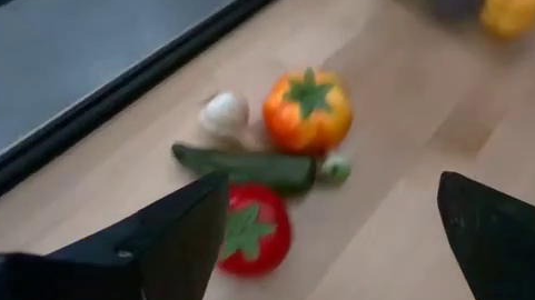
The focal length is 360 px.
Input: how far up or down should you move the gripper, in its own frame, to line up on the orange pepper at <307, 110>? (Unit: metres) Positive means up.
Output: -0.033
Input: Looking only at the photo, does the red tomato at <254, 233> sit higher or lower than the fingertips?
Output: Lower.
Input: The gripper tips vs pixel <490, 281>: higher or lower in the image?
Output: Higher.
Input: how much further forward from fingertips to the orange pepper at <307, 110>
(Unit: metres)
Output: 0.189
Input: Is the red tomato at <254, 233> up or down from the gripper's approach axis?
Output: down
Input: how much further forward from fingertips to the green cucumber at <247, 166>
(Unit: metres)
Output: 0.174
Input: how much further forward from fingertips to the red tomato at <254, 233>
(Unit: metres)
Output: 0.110
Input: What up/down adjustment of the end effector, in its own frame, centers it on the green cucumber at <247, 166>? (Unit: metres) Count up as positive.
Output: -0.076
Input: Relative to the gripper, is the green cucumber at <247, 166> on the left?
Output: Yes.
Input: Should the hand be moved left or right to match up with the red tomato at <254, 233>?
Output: left
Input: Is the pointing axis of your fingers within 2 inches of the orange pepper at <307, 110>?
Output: Yes.
